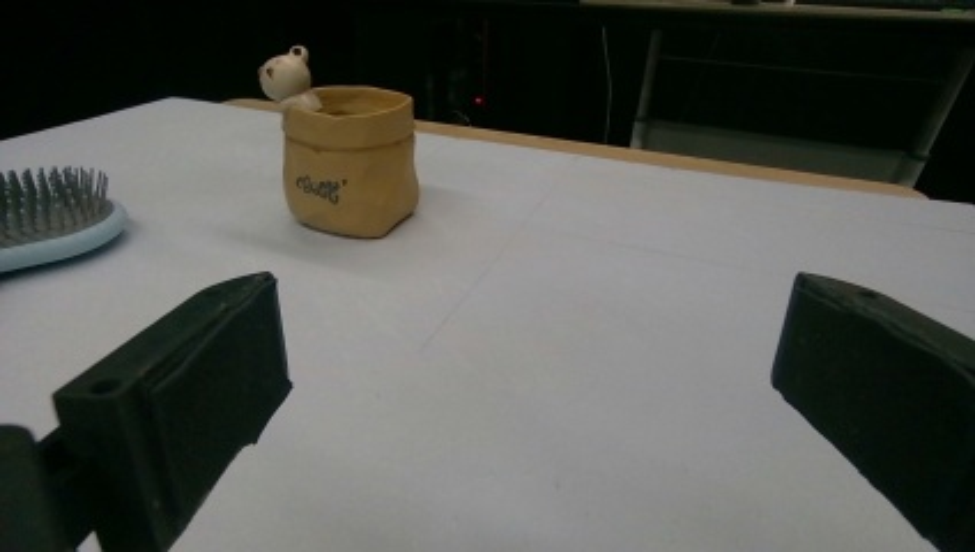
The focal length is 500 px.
width of the tan pot?
(1) 143 millimeters
(2) 77 millimeters
Answer:
2
